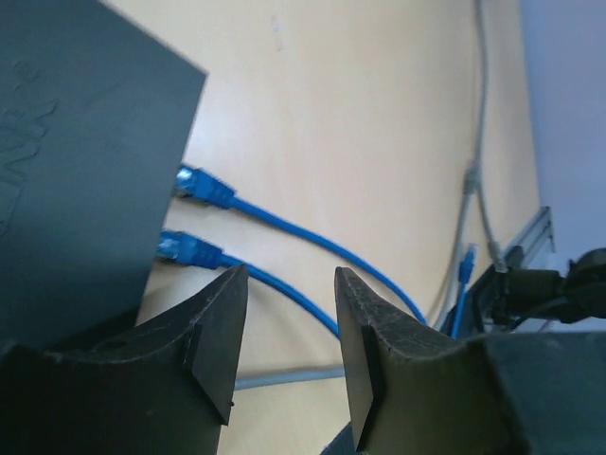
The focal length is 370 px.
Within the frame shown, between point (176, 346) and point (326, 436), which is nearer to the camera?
point (176, 346)

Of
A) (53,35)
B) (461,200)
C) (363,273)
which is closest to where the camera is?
(53,35)

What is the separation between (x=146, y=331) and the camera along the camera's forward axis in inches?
3.26

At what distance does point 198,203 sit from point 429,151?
0.251 m

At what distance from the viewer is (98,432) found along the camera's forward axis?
0.053m

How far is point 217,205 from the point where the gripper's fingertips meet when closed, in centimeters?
4.8

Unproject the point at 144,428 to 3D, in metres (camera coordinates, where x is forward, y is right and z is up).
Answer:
(0.064, -0.028, -0.034)

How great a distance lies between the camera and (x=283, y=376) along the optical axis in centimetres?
20.6

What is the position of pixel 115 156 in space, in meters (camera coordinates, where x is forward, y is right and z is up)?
(0.123, -0.064, 0.025)

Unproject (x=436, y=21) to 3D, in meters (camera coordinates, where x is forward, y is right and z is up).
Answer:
(0.371, 0.133, 0.214)

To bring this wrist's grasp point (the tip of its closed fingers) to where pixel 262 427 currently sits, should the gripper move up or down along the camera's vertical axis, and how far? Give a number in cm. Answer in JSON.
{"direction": "down", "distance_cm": 8.7}

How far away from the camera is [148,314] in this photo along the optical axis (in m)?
0.154

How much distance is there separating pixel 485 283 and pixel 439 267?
0.400 feet

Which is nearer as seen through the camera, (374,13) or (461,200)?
(374,13)

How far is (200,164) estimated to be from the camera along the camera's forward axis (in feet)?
0.572

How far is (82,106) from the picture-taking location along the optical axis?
0.116 m

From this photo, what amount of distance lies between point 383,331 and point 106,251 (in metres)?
0.092

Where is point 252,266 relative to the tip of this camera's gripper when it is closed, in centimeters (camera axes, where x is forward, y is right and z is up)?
(3.7, -2.1, -0.1)

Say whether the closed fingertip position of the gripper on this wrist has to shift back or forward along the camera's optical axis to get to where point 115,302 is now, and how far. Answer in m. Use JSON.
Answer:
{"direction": "back", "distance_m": 0.028}

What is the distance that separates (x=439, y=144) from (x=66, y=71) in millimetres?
330

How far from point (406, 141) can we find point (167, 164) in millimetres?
234

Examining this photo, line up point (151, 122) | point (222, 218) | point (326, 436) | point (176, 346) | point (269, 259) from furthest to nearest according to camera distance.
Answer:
point (326, 436) > point (269, 259) > point (222, 218) > point (151, 122) > point (176, 346)

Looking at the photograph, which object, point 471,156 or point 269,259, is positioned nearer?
point 269,259

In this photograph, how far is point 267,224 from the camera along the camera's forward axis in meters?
0.204

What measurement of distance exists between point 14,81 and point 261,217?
0.113 meters

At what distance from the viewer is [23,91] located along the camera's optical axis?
0.346 feet

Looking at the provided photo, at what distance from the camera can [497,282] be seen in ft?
1.532
